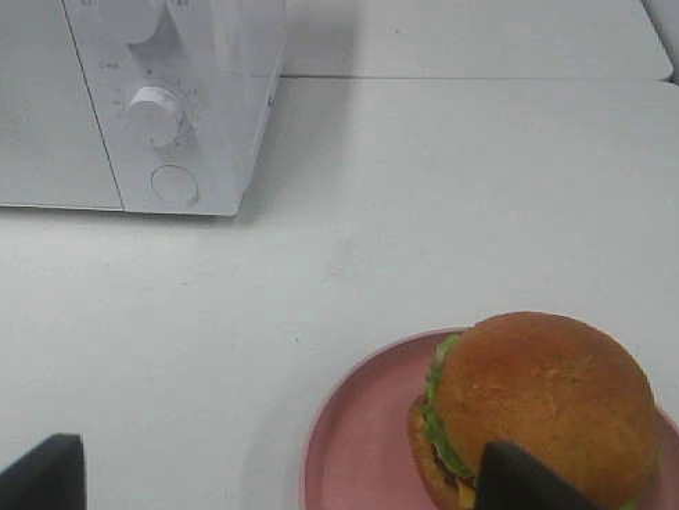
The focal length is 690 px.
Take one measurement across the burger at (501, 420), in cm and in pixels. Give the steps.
True size ≈ 12.4 cm
Edges: (408, 429), (655, 407)
Size in pixels = √((655 - 408)² + (429 - 407)²) = 248 px
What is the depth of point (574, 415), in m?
0.295
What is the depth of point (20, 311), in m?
0.504
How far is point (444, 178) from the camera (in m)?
0.578
